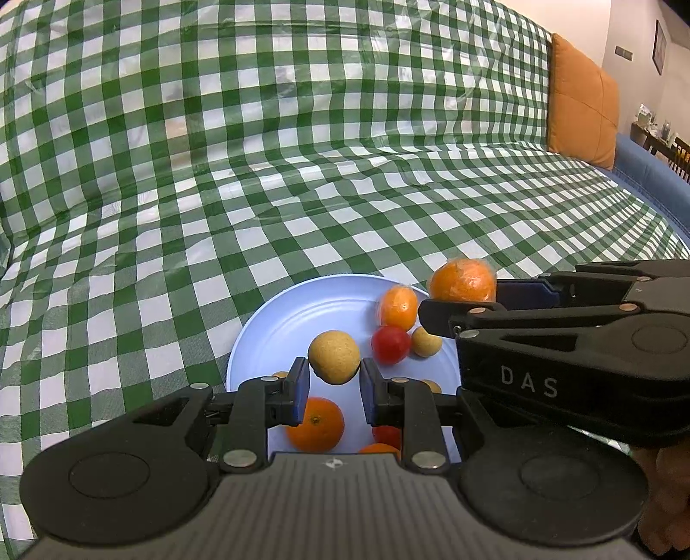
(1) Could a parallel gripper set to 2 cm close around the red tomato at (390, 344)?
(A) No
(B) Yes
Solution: A
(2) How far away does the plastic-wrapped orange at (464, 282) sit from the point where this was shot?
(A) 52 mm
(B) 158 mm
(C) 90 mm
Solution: B
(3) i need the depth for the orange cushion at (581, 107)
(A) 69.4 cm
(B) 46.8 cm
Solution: A
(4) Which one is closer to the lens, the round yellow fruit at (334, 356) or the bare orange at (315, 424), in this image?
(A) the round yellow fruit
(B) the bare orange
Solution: A
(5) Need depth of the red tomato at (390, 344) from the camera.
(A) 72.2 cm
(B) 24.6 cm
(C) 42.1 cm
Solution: B
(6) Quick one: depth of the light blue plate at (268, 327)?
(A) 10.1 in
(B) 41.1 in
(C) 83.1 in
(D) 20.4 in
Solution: A
